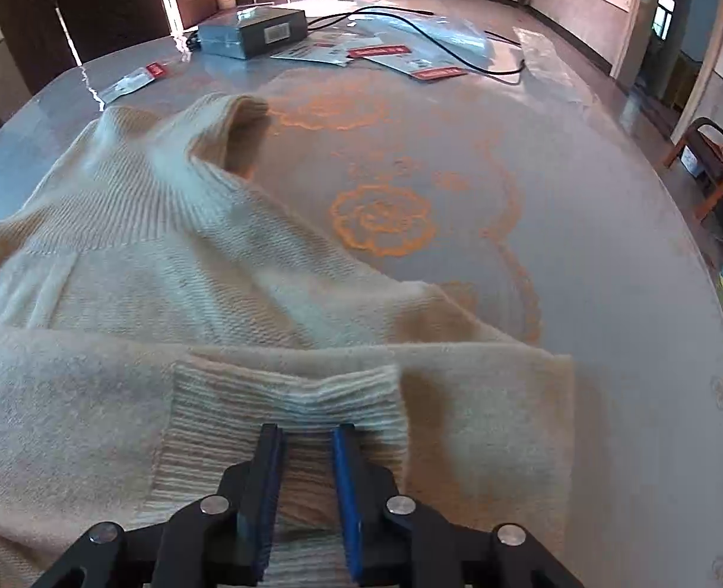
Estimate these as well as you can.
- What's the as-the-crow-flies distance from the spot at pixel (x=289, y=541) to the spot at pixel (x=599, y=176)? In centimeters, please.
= 33.8
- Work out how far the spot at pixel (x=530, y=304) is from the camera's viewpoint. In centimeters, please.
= 18.4
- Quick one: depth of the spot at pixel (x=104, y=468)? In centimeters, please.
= 10.8
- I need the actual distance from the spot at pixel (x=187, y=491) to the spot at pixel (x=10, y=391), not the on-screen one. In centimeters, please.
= 11.6
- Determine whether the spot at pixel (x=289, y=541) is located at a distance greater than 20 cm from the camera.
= no
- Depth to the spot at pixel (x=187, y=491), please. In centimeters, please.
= 10.7
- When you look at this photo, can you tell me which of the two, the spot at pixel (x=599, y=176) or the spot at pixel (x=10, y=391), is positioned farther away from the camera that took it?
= spot at pixel (x=599, y=176)
